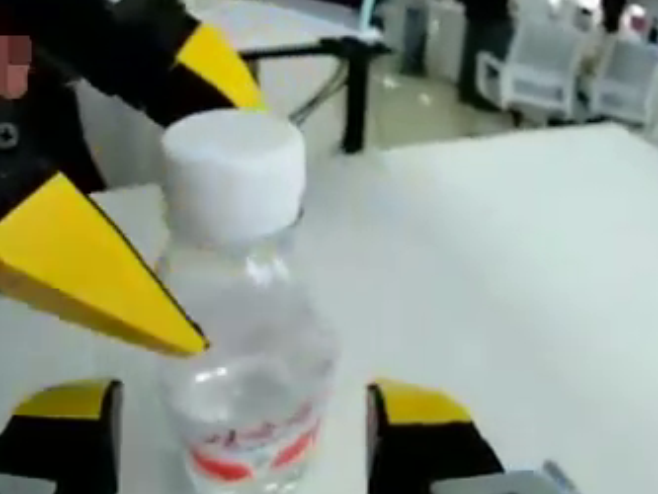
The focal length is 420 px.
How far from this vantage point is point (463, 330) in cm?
28.3

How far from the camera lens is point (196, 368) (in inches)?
3.89

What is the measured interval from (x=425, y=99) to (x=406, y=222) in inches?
125.80

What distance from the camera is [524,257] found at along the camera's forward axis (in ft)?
1.166

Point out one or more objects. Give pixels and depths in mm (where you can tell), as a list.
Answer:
- white table (534, 291): 321 mm
- clear bottle (247, 311)

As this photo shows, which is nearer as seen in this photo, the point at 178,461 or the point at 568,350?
the point at 178,461

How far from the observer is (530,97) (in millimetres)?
2113

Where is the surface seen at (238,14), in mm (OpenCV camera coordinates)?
(-114, -320, 506)

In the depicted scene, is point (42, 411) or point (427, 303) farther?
point (427, 303)

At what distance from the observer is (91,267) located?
0.063 m

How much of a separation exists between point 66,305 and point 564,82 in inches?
105.11

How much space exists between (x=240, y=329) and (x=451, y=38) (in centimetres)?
436.0

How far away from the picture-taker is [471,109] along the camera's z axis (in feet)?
10.315

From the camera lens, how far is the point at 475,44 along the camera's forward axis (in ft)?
8.212

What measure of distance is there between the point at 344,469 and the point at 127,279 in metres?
0.175

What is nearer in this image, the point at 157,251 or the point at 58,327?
the point at 58,327

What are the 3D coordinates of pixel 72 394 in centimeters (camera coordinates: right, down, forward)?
(-6.2, 4.0, 8.7)

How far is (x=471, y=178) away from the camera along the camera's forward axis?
471 millimetres
